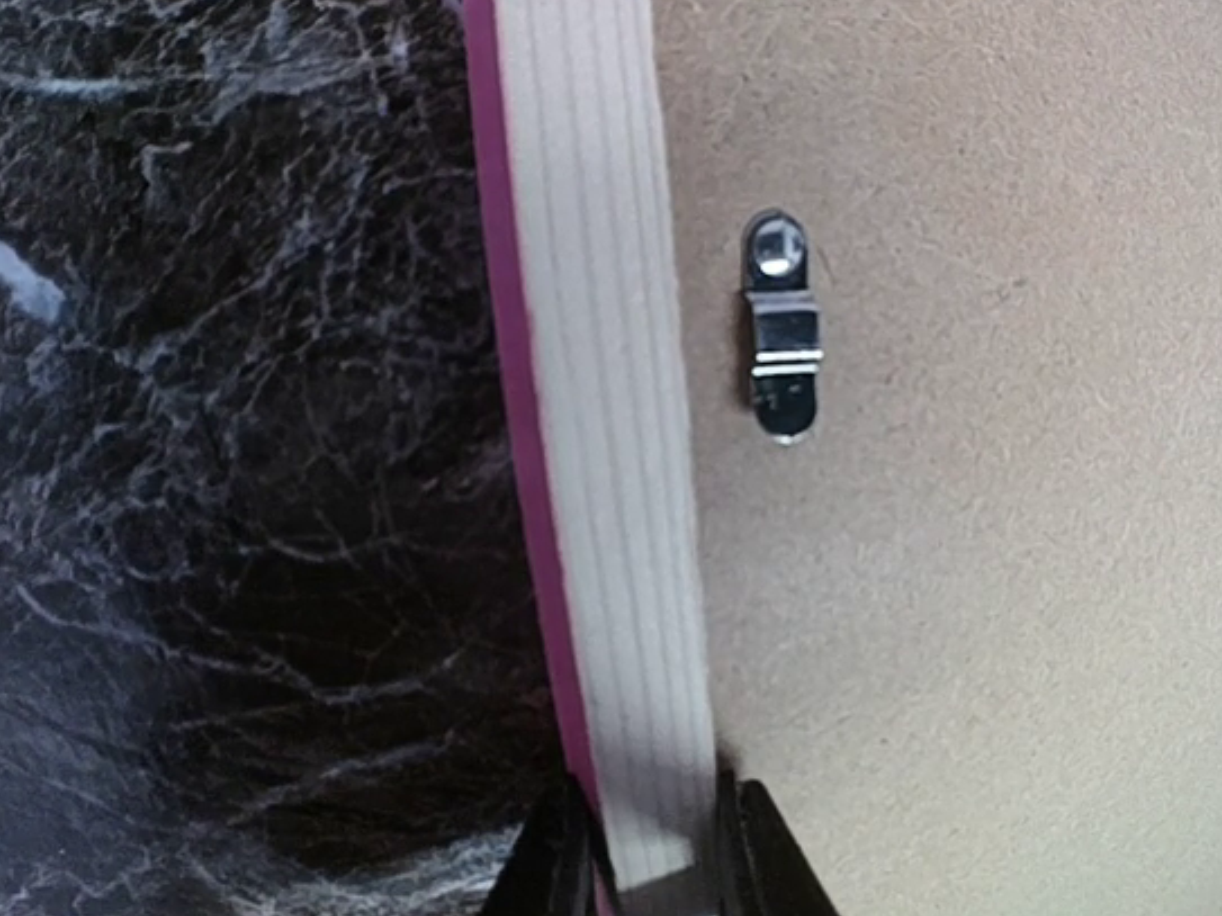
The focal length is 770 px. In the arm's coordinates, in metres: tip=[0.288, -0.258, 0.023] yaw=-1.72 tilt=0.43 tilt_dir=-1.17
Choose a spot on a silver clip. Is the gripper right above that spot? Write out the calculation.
Silver clip: pixel (782, 325)
Spot straight below the gripper: (639, 788)
Gap right in the image ~ 0.017 m
Gap up in the image ~ 0.063 m
Image right, in the arm's axes = (cos(yaw), sin(yaw)) = (cos(-1.72), sin(-1.72)) = (-0.149, -0.989)
Image up, in the arm's axes = (-sin(yaw), cos(yaw)) = (0.989, -0.149)
Move = gap right * image right + gap up * image up = 0.017 * (-0.149, -0.989) + 0.063 * (0.989, -0.149) = (0.060, -0.026) m
New position = tip + move = (0.288, -0.258) + (0.060, -0.026) = (0.348, -0.284) m
Distance to move = sqrt(0.060**2 + (-0.026)**2) = 0.065 m
Lined up (within 0.02 m)? 0.065 >= 0.02, so no
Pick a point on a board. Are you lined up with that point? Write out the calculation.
Board: pixel (1018, 539)
Spot straight below the gripper: (639, 788)
Gap right in the image ~ 0.060 m
Gap up in the image ~ 0.029 m
Image right, in the arm's axes = (cos(yaw), sin(yaw)) = (cos(-1.72), sin(-1.72)) = (-0.149, -0.989)
Image up, in the arm's axes = (-sin(yaw), cos(yaw)) = (0.989, -0.149)
Move = gap right * image right + gap up * image up = 0.060 * (-0.149, -0.989) + 0.029 * (0.989, -0.149) = (0.020, -0.064) m
New position = tip + move = (0.288, -0.258) + (0.020, -0.064) = (0.308, -0.322) m
Distance to move = sqrt(0.020**2 + (-0.064)**2) = 0.067 m
Lined up (within 0.02 m)? 0.067 >= 0.02, so no
